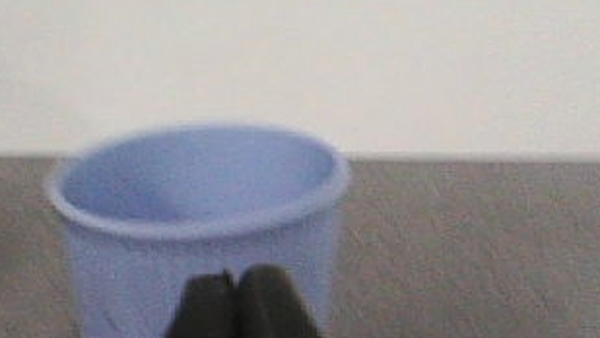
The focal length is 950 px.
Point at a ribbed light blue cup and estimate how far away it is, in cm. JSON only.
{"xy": [164, 208], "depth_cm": 30.1}
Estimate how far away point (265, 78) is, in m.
0.561
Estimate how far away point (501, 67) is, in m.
0.541
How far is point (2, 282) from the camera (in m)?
0.440
